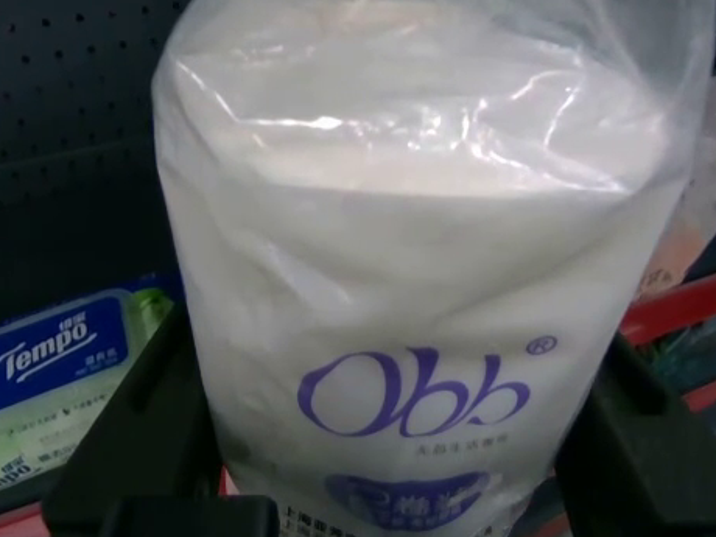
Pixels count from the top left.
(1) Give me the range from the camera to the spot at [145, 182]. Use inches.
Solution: Approximately 19.8 in
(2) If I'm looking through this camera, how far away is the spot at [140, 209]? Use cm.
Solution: Approximately 48.6 cm
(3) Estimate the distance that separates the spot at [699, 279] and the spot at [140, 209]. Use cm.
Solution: Approximately 52.3 cm
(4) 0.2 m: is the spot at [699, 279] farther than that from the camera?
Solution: Yes
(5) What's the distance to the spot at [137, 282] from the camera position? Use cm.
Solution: Approximately 34.9 cm
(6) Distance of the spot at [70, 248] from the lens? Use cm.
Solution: Approximately 45.3 cm
